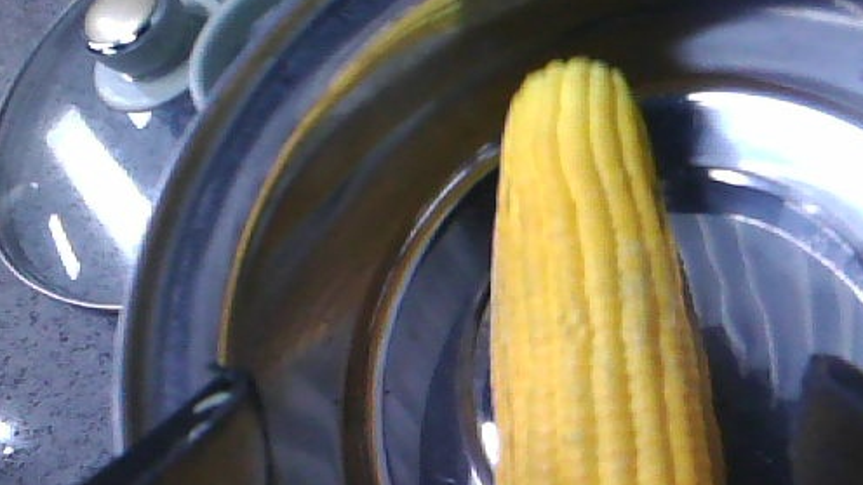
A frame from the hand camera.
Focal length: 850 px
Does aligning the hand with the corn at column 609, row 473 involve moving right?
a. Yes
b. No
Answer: a. Yes
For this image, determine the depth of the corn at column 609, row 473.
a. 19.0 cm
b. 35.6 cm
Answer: a. 19.0 cm
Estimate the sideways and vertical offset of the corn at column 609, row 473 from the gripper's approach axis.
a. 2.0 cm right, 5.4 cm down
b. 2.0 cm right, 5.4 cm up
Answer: a. 2.0 cm right, 5.4 cm down
